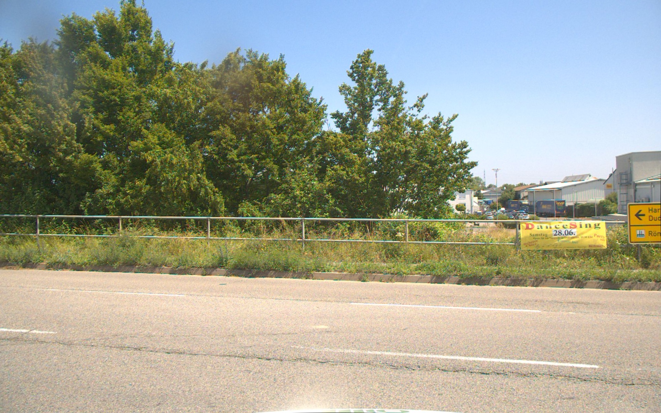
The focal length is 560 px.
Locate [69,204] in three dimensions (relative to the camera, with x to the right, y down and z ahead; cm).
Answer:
(-938, 6, 1956)

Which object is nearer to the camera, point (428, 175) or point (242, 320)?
point (242, 320)

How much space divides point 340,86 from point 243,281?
10.2 metres

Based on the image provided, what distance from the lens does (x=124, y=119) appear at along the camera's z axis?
64.5ft

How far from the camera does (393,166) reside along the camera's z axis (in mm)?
18424

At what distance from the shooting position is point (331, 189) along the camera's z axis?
61.7ft

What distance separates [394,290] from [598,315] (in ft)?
12.3

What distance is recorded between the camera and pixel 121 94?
64.7 feet

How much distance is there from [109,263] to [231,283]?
4.25m

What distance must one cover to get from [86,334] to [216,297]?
3205 mm

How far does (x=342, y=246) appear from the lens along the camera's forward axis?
53.2 ft

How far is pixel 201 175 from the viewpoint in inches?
736

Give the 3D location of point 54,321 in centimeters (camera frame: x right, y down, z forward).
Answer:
(-379, 151, 748)

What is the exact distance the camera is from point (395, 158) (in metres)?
17.0

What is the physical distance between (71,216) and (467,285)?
13033 millimetres

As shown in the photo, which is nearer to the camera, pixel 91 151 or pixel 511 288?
pixel 511 288

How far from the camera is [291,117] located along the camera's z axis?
20.9 meters

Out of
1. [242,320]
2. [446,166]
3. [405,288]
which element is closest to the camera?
[242,320]

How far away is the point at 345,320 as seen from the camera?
25.6 ft

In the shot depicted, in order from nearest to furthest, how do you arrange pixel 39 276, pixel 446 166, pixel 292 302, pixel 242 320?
pixel 242 320, pixel 292 302, pixel 39 276, pixel 446 166

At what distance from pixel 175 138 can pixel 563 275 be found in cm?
1356

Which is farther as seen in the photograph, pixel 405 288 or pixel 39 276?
pixel 39 276

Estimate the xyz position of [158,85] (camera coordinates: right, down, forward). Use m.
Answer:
(-6.92, -4.35, 21.62)
